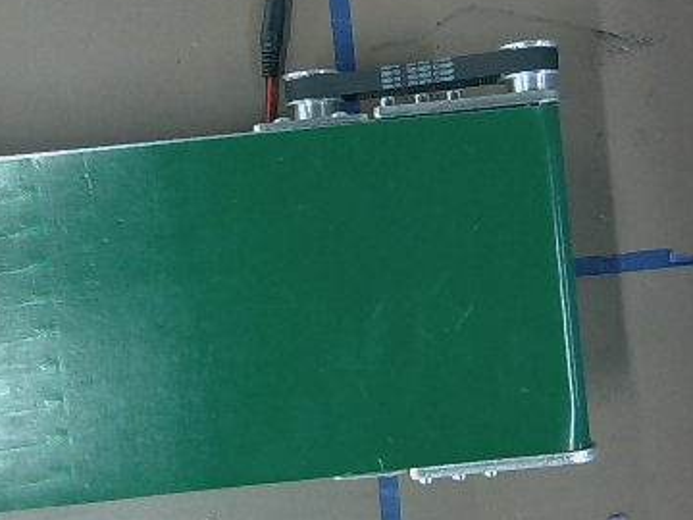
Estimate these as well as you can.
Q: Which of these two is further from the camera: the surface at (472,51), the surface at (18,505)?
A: the surface at (472,51)
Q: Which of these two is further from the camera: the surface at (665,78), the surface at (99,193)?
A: the surface at (665,78)
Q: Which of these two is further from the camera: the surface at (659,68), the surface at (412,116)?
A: the surface at (659,68)
